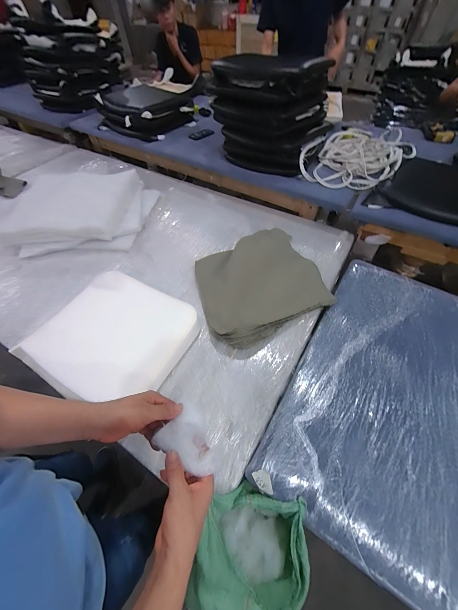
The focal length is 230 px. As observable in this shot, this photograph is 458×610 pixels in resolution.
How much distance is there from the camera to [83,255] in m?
1.07

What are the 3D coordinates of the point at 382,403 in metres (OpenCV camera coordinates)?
(0.429, 0.276, 0.656)

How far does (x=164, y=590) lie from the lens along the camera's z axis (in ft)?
0.94

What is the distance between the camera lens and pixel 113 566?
424 mm

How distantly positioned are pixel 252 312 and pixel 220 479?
0.46 metres

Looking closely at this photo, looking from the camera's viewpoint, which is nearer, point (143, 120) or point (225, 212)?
point (225, 212)

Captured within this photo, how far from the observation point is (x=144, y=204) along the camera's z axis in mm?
1239

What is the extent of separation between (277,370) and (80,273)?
90.5 centimetres

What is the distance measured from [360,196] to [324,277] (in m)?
0.43

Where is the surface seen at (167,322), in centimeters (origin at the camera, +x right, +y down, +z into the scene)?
(-21.1, 5.9, 80.6)

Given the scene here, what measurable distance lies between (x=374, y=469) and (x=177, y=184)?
155.7cm

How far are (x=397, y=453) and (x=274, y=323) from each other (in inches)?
17.80

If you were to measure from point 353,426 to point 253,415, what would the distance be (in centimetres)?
26.4

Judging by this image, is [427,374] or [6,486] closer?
[6,486]

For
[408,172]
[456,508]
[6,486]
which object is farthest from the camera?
[408,172]

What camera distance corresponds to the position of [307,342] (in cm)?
78.5

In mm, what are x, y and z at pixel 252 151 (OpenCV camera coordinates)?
(119, -764, 1170)

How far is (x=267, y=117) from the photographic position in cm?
100.4

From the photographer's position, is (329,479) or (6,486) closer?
(6,486)

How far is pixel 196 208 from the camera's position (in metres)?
1.29

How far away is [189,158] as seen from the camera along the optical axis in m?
1.39

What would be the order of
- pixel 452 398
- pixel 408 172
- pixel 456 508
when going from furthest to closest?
pixel 408 172 → pixel 452 398 → pixel 456 508

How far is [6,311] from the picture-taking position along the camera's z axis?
89.7 cm
